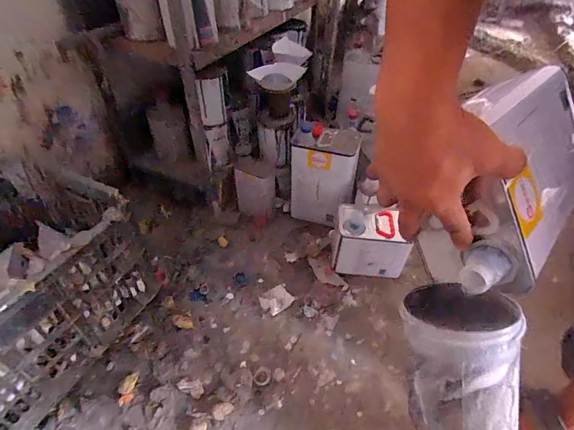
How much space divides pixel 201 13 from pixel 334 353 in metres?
0.77

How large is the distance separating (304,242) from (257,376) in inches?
15.22

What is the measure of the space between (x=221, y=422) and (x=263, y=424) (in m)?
0.08

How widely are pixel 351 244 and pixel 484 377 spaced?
543 millimetres

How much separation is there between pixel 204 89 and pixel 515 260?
0.80 metres

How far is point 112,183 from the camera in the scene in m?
0.93

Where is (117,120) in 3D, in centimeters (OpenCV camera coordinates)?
(-44.1, -24.6, 90.7)

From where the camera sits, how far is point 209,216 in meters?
1.01

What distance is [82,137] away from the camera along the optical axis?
92.5 centimetres

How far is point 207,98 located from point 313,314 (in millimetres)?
609

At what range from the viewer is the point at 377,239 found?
0.80 m

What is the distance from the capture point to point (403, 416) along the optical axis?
657 mm

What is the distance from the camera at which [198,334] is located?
30.10 inches

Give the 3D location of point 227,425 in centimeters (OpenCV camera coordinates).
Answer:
(-10.6, 37.8, 62.4)

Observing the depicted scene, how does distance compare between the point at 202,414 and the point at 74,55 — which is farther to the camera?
the point at 74,55

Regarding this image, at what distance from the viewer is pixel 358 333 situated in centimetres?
76.4

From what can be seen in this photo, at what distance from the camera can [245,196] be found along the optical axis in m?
1.03

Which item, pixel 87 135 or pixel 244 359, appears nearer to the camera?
pixel 244 359

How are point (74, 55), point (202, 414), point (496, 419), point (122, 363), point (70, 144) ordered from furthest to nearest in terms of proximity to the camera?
point (70, 144) > point (74, 55) > point (122, 363) > point (202, 414) > point (496, 419)

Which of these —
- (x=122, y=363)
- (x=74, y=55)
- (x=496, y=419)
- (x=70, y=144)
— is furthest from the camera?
(x=70, y=144)

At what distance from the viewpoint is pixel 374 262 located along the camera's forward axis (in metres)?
0.84

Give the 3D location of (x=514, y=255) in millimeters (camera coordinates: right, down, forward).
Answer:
(210, 37, 321)

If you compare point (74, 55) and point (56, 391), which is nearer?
point (56, 391)
